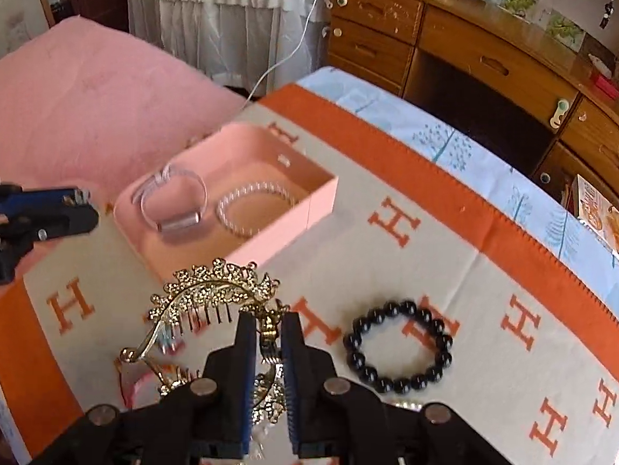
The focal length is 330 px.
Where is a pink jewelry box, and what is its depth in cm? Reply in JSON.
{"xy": [240, 155], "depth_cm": 36.4}
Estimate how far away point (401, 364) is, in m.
0.239
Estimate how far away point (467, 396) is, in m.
0.217
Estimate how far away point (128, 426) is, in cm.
6.7
